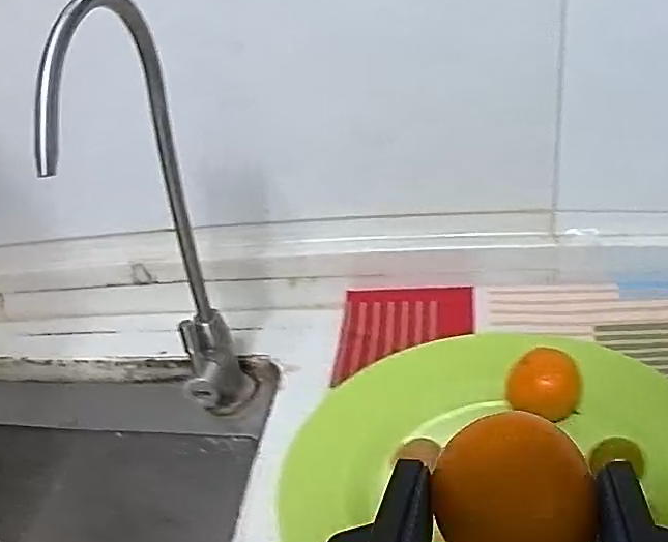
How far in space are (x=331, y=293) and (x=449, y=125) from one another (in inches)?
5.58

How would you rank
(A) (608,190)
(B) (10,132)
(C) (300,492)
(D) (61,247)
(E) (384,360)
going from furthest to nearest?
(D) (61,247) → (B) (10,132) → (A) (608,190) → (E) (384,360) → (C) (300,492)

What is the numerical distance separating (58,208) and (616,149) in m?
0.418

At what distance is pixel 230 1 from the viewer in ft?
1.242

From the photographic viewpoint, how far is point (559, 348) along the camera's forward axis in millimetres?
348

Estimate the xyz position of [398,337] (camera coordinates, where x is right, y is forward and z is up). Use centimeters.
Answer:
(4.0, 39.7, -4.2)

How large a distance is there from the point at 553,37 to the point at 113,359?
1.215 feet

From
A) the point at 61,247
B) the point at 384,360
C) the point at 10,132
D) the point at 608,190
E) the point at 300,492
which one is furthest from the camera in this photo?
the point at 61,247

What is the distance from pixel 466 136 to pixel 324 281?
0.140m

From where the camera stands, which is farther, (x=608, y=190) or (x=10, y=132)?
(x=10, y=132)

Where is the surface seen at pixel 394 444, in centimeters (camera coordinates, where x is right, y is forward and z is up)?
(2.9, 32.0, -8.9)

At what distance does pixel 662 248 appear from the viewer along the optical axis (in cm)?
39.6

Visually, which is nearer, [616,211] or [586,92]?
[586,92]

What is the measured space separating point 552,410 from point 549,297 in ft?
0.404

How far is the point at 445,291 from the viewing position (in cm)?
42.5

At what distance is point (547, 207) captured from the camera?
1.355ft

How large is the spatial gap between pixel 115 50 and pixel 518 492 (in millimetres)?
405

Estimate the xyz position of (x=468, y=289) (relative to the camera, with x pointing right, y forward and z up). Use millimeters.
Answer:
(91, 425, -12)

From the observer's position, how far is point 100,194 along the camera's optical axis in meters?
0.465

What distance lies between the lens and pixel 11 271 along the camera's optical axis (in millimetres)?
503

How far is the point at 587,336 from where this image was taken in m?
0.376

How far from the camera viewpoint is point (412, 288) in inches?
17.06
